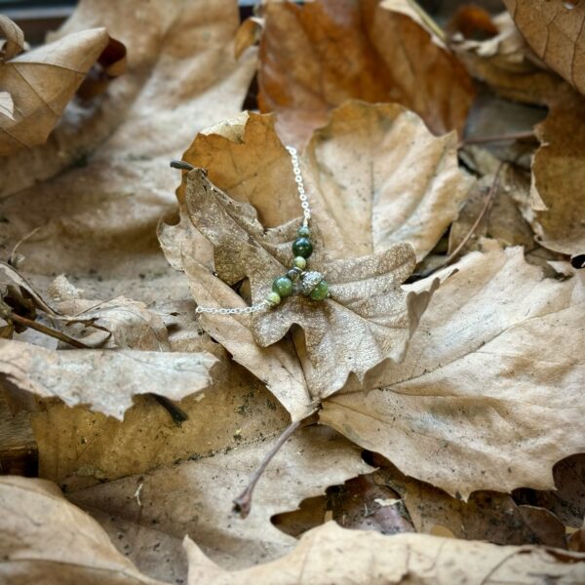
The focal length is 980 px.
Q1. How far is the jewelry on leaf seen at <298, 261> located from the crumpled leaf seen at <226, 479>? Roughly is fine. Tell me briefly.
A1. approx 9 cm

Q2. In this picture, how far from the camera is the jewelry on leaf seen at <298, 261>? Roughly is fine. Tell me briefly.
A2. About 37 cm.

